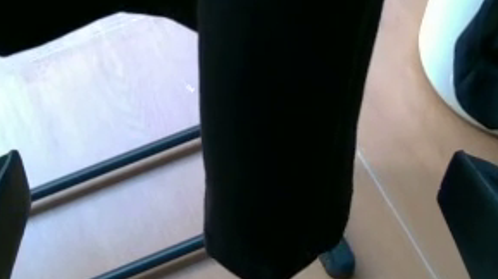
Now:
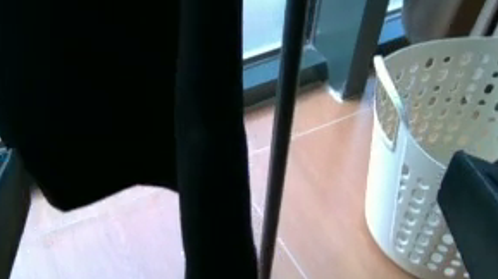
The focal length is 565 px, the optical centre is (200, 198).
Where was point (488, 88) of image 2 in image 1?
out of view
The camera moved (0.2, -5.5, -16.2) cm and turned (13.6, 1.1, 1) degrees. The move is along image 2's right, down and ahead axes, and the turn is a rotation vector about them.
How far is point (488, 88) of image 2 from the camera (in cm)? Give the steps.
In image 1: out of view, so can't triangulate
Depth ≈ 102.8 cm
